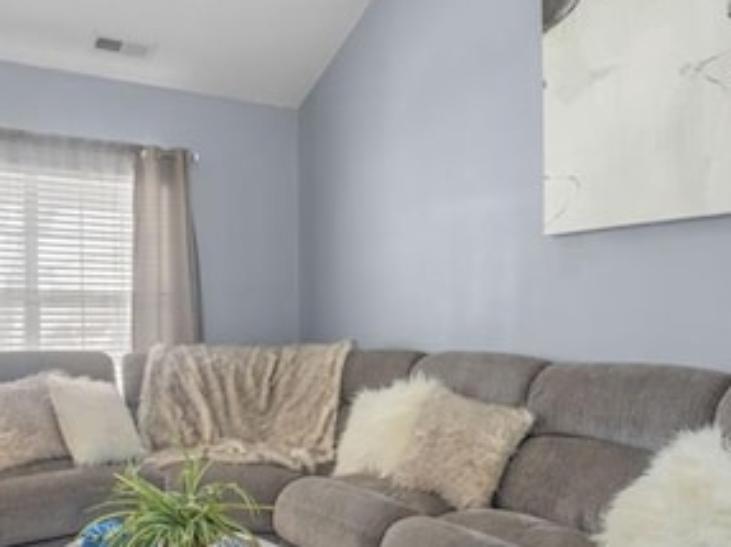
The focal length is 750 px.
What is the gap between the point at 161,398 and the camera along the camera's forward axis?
3.60 metres

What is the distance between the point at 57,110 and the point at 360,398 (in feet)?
7.36

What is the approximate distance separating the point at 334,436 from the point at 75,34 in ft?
7.71

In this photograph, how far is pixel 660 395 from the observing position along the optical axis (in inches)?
93.5

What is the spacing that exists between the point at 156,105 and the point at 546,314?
8.27ft

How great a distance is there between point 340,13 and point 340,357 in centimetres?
186

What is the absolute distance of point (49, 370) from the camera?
3.55 meters

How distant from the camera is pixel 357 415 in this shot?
3141 mm

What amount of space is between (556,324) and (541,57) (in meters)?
1.07

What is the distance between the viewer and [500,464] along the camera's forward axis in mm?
2618

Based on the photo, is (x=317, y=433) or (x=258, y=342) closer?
(x=317, y=433)

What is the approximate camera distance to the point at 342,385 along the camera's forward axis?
3.60 metres

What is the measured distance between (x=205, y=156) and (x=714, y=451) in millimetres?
3264

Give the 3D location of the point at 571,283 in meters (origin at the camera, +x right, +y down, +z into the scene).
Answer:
(0.80, 0.05, 2.97)

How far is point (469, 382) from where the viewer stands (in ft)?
9.89

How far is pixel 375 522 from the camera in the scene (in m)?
2.40

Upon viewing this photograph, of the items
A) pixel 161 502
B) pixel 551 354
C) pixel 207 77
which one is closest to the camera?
pixel 161 502

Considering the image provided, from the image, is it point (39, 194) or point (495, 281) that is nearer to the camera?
point (495, 281)

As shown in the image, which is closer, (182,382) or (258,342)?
(182,382)

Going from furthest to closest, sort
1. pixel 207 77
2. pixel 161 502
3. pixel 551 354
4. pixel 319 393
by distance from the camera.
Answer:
pixel 207 77 > pixel 319 393 > pixel 551 354 > pixel 161 502

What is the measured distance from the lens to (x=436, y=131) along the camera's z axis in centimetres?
366

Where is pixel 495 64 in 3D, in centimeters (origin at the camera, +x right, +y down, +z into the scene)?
(56, -89, 334)

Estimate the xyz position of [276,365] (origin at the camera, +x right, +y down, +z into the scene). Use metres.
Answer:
(-0.45, 0.47, 3.77)
